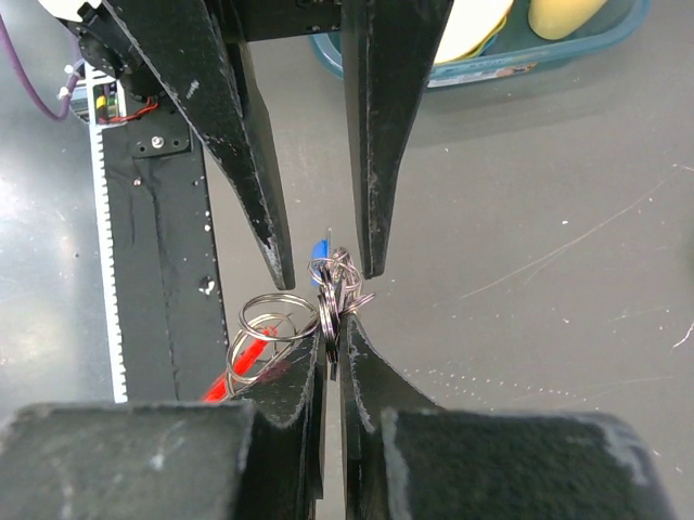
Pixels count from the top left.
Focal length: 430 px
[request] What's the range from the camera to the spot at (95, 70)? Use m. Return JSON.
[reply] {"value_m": 0.519}
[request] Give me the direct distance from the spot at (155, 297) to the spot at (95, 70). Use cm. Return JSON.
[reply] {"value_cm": 29.6}
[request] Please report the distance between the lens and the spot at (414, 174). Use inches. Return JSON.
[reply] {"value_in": 19.7}
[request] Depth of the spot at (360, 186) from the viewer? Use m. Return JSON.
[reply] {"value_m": 0.111}
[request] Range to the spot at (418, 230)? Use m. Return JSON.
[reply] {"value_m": 0.489}
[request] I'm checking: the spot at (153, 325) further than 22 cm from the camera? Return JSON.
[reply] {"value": true}
